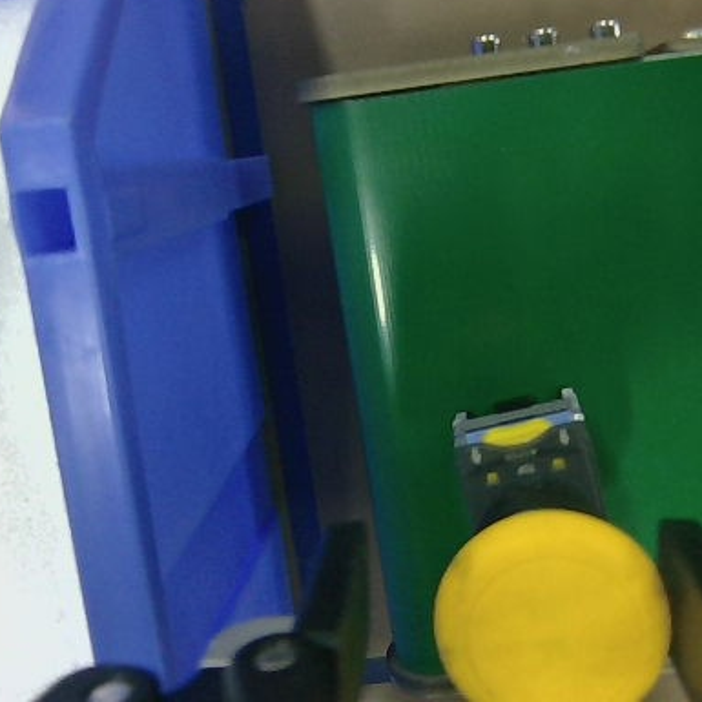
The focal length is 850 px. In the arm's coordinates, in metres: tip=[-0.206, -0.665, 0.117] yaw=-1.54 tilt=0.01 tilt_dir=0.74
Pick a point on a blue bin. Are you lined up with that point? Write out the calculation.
Blue bin: at (130, 190)
Going straight down, the gripper lands at: (509, 570)
Error right in the picture ~ -0.068 m
Error up in the picture ~ 0.073 m
Picture right, in the arm's axes = (cos(yaw), sin(yaw)) = (cos(-1.54), sin(-1.54)) = (0.031, -1.000)
Picture up, in the arm's axes = (-sin(yaw), cos(yaw)) = (1.000, 0.031)
Move = error right * picture right + error up * picture up = -0.068 * (0.031, -1.000) + 0.073 * (1.000, 0.031) = (0.071, 0.070) m
Target = tip + move = (-0.206, -0.665) + (0.071, 0.070) = (-0.135, -0.595) m
Length of the move = sqrt(0.071**2 + 0.070**2) = 0.100 m
Lined up (within 0.02 m)? 0.100 >= 0.02, so no
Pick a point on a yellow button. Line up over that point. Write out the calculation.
Yellow button: at (551, 602)
Going straight down, the gripper lands at: (509, 570)
Error right in the picture ~ 0.006 m
Error up in the picture ~ 0.001 m
Picture right, in the arm's axes = (cos(yaw), sin(yaw)) = (cos(-1.54), sin(-1.54)) = (0.031, -1.000)
Picture up, in the arm's axes = (-sin(yaw), cos(yaw)) = (1.000, 0.031)
Move = error right * picture right + error up * picture up = 0.006 * (0.031, -1.000) + 0.001 * (1.000, 0.031) = (0.001, -0.006) m
Target = tip + move = (-0.206, -0.665) + (0.001, -0.006) = (-0.205, -0.671) m
Length of the move = sqrt(0.001**2 + (-0.006)**2) = 0.006 m
Already lined up (within 0.02 m)? 0.006 < 0.02, so yes
